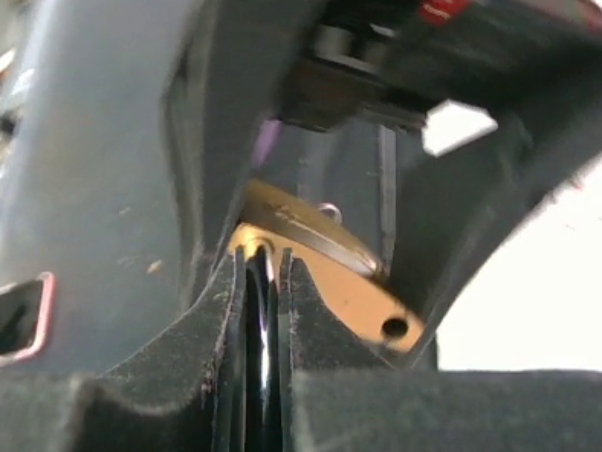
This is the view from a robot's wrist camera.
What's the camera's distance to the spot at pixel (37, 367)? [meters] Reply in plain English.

The estimated depth of the spot at pixel (37, 367) from the camera is 0.554 m.

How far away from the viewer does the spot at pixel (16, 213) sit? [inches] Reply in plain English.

The spot at pixel (16, 213) sits 26.7 in from the camera.

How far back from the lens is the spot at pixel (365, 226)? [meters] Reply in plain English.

Seen from the camera, the spot at pixel (365, 226) lies at a depth of 0.419 m.

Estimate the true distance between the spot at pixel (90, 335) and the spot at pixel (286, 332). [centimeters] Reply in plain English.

distance from the spot at pixel (90, 335) to the spot at pixel (286, 332) is roughly 47.6 cm

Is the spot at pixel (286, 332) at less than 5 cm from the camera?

No.

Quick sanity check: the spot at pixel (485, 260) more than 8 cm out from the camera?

Yes.

